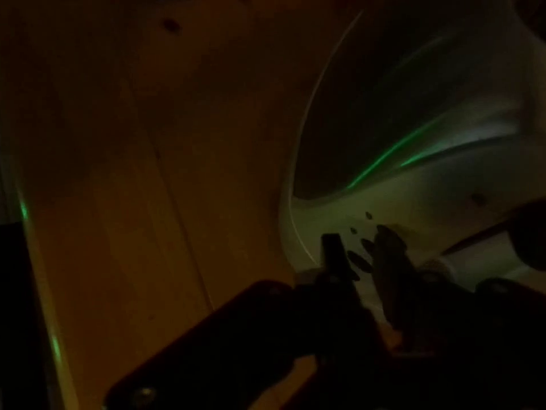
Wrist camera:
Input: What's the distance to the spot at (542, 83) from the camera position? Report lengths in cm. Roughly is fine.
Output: Somewhere near 14 cm.
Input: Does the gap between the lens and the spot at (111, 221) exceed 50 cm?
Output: no
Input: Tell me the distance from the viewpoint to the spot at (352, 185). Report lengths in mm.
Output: 197 mm, roughly.
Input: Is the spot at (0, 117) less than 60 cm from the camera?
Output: yes
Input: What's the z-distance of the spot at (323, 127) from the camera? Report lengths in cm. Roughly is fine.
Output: 26 cm from the camera.
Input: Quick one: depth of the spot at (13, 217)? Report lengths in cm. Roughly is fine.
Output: 106 cm, roughly.
